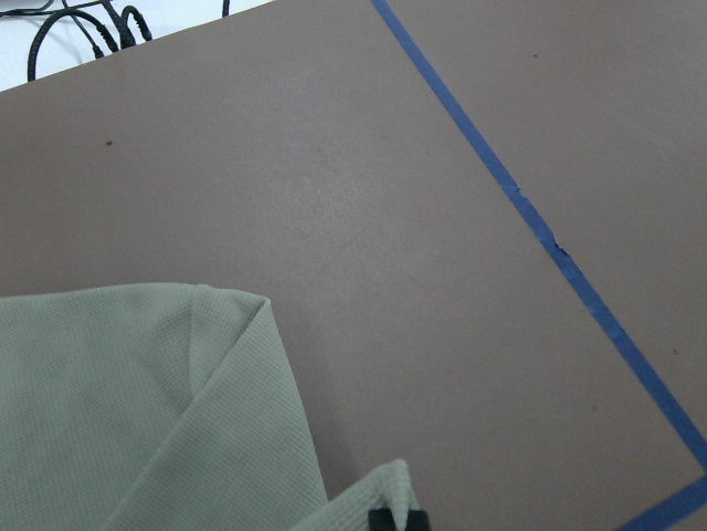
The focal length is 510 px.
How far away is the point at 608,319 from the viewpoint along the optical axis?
274 mm

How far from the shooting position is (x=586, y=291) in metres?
0.281

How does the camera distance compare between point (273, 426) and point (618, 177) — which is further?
point (618, 177)

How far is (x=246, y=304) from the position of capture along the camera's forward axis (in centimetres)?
27.2

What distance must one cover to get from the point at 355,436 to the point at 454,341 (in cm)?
7.1

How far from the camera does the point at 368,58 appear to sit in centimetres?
36.2

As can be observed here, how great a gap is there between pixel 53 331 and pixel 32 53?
0.763 ft

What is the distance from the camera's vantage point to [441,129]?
33.3 cm

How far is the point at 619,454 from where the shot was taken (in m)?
0.244

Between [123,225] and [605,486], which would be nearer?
[605,486]

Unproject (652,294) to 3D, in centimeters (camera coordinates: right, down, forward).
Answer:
(16.3, 1.7, 28.0)

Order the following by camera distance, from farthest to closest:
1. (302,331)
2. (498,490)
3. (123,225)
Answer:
(123,225)
(302,331)
(498,490)

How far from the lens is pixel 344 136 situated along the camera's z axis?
0.332m

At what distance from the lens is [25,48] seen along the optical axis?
523 millimetres

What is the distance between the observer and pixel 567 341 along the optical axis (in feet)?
0.883

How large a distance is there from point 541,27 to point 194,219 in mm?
284

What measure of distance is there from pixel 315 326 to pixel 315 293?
1.9 centimetres

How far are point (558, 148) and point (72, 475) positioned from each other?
32.6 centimetres

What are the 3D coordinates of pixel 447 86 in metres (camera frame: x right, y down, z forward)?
(0.064, -0.121, 0.350)

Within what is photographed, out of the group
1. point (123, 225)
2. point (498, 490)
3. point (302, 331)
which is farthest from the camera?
point (123, 225)

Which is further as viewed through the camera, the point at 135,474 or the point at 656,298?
the point at 656,298

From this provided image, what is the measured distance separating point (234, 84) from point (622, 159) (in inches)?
10.23

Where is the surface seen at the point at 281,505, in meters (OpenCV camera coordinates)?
(-0.034, 0.111, 0.235)
